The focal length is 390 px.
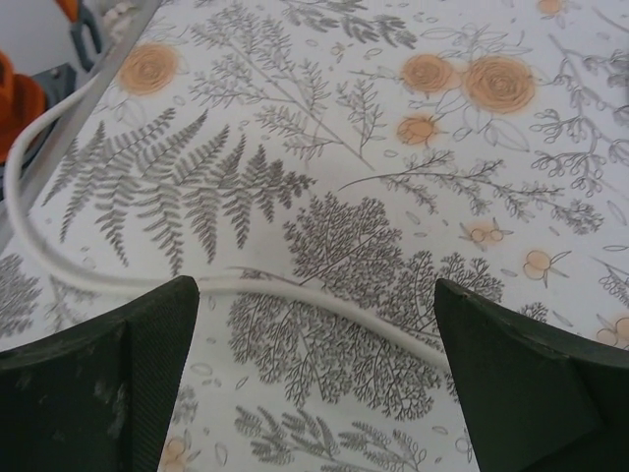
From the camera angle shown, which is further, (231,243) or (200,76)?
(200,76)

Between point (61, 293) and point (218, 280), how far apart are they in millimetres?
89

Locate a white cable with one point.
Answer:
(324,306)

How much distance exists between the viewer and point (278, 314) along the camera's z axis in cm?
19.3

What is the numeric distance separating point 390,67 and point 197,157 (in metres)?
0.128

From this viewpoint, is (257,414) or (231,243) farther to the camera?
(231,243)

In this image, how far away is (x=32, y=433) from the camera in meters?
0.065

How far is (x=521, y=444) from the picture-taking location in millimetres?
84

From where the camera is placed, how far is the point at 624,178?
7.71 inches

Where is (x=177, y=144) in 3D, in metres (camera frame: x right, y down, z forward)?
(-0.080, -0.055, 0.229)

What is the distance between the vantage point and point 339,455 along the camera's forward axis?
0.171 meters

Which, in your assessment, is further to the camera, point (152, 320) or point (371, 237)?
point (371, 237)

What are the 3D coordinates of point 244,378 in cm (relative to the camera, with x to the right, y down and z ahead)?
(-3.2, 6.8, 18.5)

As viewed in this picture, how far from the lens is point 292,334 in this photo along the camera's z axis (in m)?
0.189

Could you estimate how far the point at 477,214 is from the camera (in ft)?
0.649

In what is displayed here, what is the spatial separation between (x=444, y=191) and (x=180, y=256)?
145mm

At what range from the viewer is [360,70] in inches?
9.14

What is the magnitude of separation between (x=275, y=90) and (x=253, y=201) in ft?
0.239
